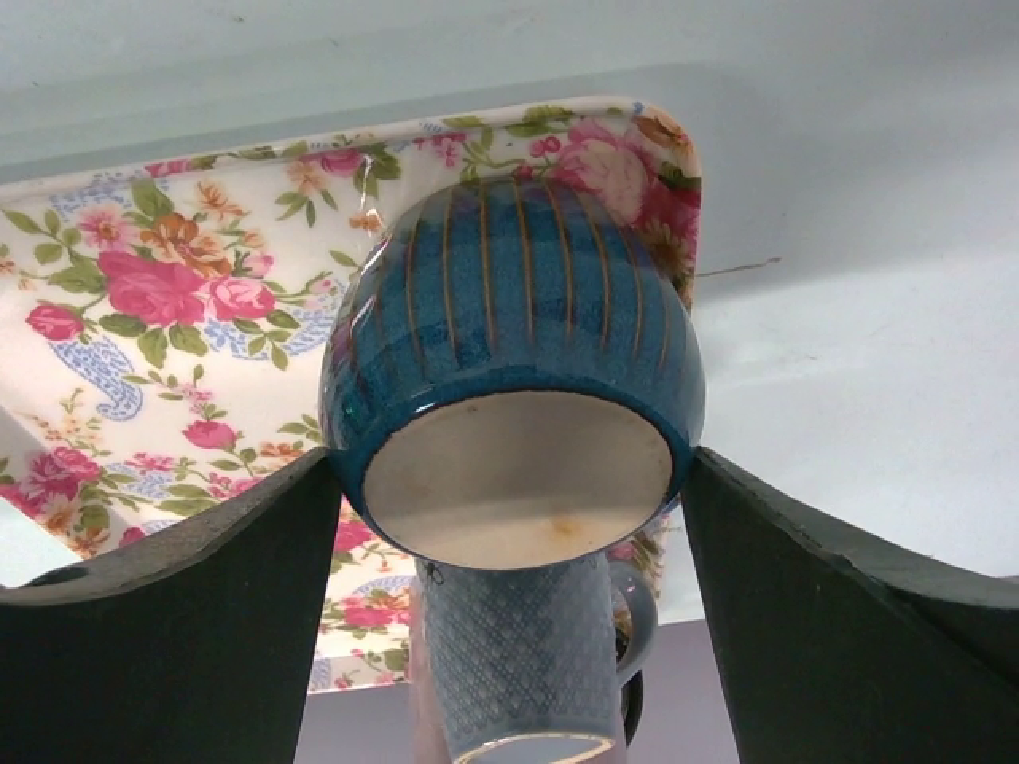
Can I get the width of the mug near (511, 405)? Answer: It's about 7.8 centimeters across.
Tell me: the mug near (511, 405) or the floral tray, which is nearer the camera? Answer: The mug is nearer.
